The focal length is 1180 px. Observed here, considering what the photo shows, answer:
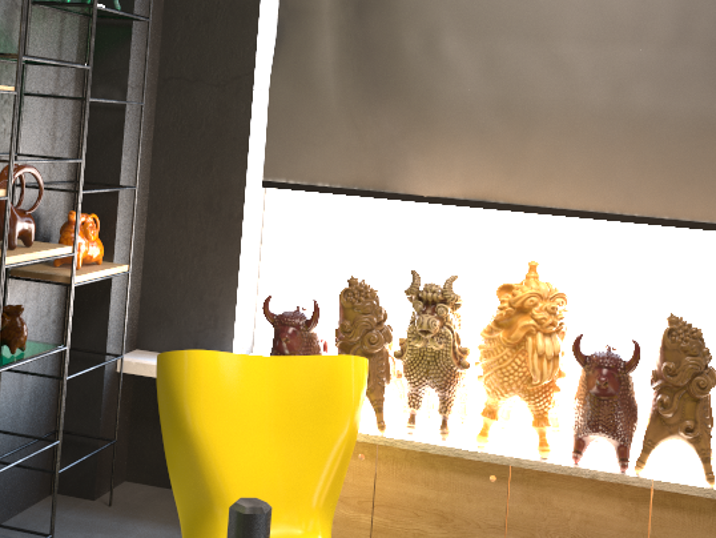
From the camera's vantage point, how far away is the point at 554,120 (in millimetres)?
4574

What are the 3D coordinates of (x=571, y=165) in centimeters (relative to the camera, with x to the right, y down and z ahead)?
(82, -40, 458)

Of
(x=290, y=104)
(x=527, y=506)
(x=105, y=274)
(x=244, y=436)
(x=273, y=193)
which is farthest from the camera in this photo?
(x=273, y=193)

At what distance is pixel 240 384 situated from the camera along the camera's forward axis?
11.7ft

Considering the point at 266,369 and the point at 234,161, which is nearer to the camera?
the point at 266,369

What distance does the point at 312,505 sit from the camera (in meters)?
3.56

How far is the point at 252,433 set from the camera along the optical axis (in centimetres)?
357

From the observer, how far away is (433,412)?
178 inches

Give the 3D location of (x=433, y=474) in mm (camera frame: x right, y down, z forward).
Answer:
(252, 692, 4202)

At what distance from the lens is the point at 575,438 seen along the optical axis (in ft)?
13.4

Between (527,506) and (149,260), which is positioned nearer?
(527,506)

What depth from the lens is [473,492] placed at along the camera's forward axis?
4175 mm

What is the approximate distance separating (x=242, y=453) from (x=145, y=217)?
1739 mm

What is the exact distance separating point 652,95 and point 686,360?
3.61ft

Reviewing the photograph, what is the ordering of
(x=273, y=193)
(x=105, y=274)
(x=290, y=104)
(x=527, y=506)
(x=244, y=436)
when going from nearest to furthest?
(x=244, y=436) < (x=527, y=506) < (x=105, y=274) < (x=290, y=104) < (x=273, y=193)

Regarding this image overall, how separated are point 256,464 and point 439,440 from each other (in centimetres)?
88

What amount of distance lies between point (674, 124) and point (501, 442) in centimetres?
135

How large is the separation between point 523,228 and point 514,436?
950mm

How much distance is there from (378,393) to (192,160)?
138 cm

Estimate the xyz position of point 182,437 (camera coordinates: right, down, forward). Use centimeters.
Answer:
(-51, 48, 350)

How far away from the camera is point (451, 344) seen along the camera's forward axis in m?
4.13

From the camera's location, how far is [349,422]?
3622 millimetres

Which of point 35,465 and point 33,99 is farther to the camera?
point 35,465
